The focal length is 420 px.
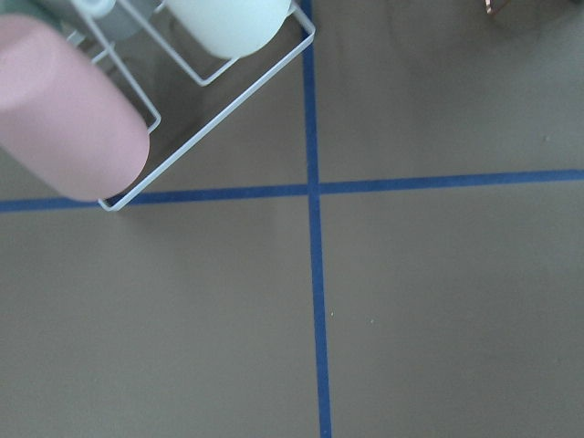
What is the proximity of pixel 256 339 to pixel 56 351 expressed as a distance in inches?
6.68

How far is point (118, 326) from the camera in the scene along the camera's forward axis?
1.179 ft

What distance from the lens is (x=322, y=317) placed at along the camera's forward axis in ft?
1.192

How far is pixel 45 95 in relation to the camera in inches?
8.18

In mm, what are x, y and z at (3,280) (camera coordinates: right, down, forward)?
(-245, 50, 358)

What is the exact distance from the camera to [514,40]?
0.370m

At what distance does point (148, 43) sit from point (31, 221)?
18.1cm

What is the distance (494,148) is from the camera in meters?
0.369

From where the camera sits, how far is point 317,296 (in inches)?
14.31

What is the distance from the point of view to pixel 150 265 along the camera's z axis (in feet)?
1.184

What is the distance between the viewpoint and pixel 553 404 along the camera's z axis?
0.367 m

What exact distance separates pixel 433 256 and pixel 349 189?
0.094 meters

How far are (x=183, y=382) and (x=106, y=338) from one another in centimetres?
7.6

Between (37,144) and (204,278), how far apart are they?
17.4 centimetres

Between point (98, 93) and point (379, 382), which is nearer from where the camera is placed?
point (98, 93)

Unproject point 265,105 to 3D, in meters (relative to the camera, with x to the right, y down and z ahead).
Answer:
(-0.023, -0.100, 0.365)

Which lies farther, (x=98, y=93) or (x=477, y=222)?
(x=477, y=222)

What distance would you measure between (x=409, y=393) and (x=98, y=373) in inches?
10.44

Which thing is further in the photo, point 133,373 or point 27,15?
point 133,373

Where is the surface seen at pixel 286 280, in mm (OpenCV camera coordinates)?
(-5, 51, 363)

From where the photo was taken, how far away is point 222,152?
0.364 m
